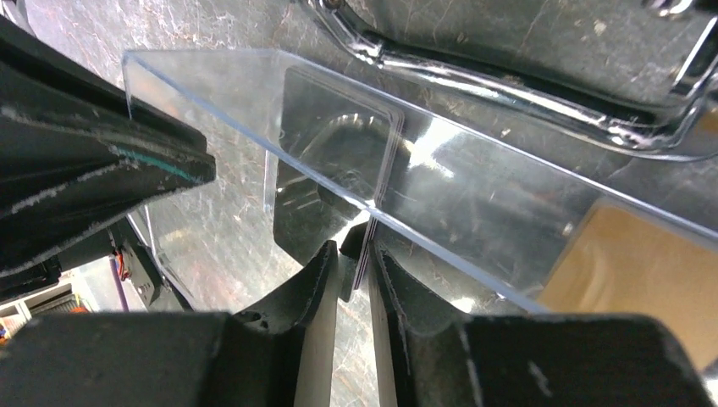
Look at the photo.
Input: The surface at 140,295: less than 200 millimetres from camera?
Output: No
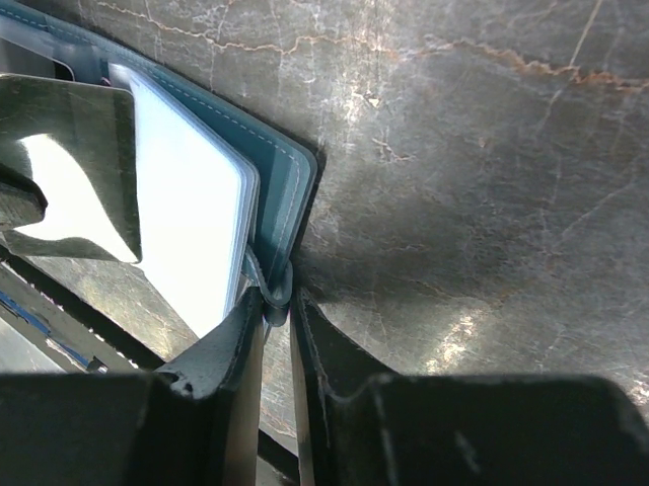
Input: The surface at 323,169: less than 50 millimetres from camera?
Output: No
